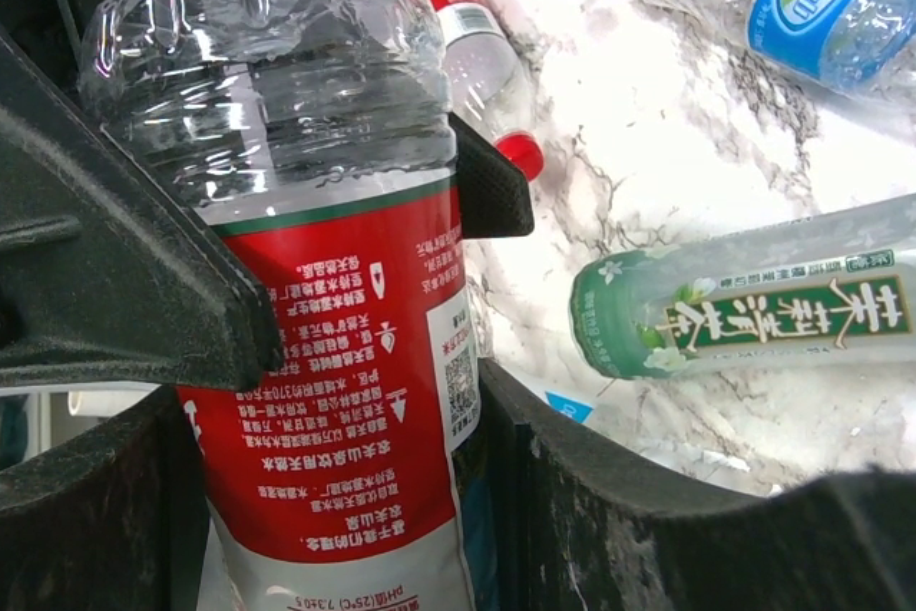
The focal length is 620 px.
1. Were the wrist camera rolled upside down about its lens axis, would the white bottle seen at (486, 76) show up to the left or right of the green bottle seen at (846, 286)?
right
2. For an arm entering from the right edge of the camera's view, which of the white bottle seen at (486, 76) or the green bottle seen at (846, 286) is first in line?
the green bottle
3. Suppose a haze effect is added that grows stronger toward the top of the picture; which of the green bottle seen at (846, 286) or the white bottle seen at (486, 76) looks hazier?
the white bottle
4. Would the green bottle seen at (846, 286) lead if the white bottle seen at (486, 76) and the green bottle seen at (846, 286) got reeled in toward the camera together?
yes
